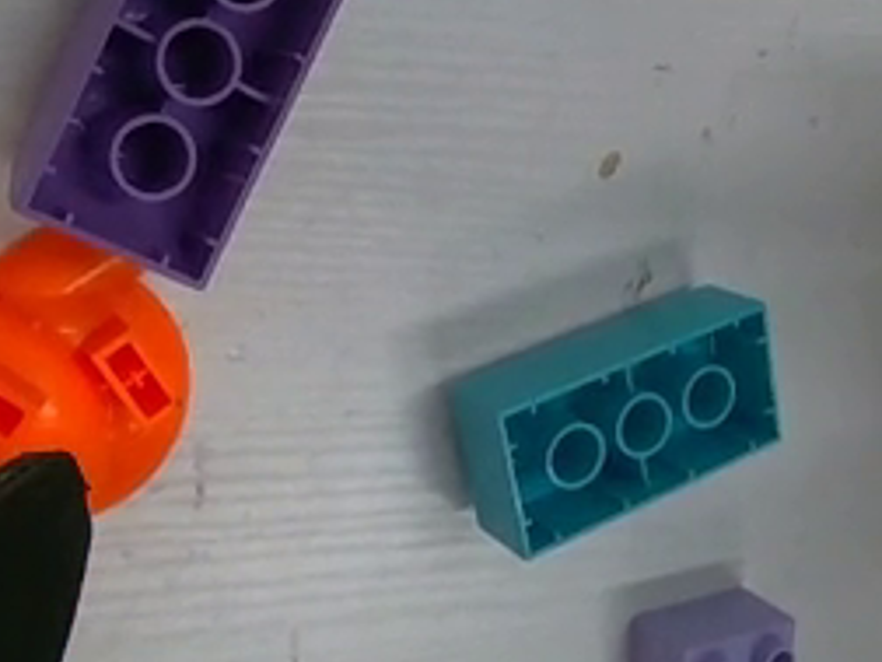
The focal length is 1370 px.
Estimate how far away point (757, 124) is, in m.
0.293
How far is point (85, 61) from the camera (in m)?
0.202
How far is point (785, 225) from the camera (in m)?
0.304
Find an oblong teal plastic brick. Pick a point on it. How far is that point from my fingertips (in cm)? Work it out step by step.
Where the fingertips would meet: at (481, 480), depth ≈ 14.9 cm
Oblong teal plastic brick: at (614, 415), depth ≈ 26.4 cm
Ahead = object depth − fingertip depth = 26.4 − 14.9 = 11.5 cm
Right of the fingertips ≈ 2.1 cm
Down from the fingertips ≈ 0.0 cm
Straight-line distance = √(ahead² + right² + down²) = √(11.5² + 2.1² + 0.0²) = 11.7 cm
